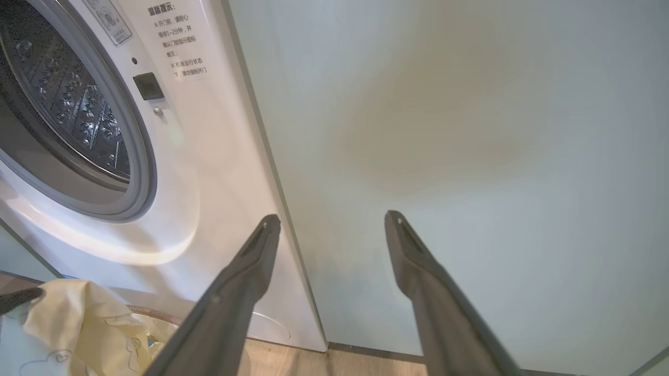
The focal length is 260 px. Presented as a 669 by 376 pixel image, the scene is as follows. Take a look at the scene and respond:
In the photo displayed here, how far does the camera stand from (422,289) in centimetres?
7.5

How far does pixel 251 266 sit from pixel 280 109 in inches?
5.62

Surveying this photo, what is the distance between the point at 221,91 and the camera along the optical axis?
19.2cm

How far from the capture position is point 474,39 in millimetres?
144

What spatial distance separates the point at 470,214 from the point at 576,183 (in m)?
0.076

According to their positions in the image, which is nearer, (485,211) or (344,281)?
(485,211)

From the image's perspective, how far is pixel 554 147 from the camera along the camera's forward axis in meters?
0.168

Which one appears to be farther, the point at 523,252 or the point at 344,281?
the point at 344,281

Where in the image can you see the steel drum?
[67, 110]

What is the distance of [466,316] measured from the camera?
62 mm

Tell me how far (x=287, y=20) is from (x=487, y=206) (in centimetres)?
20.1

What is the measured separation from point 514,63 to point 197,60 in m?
0.208

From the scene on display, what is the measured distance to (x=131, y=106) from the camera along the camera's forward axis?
0.245 m

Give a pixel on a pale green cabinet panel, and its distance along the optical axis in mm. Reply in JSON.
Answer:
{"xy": [449, 157], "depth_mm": 189}

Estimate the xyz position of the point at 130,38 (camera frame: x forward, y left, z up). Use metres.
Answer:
(0.201, 0.165, 0.122)

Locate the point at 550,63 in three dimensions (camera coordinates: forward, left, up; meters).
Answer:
(0.142, -0.126, 0.072)

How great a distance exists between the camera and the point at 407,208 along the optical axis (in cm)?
22.4

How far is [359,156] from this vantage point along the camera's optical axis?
203 millimetres
